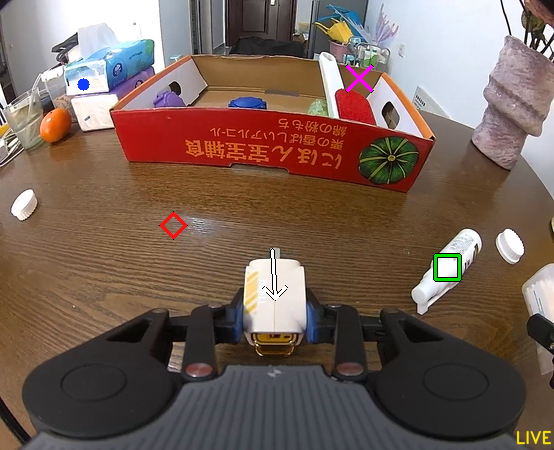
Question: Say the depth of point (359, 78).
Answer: 35.2 centimeters

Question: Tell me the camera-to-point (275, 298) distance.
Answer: 12.2 centimeters

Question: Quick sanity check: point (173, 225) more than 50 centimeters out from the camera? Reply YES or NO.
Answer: NO

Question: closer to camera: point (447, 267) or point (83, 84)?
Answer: point (447, 267)

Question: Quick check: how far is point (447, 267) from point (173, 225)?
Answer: 22.5 centimeters

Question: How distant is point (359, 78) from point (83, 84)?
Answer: 43.3 centimeters

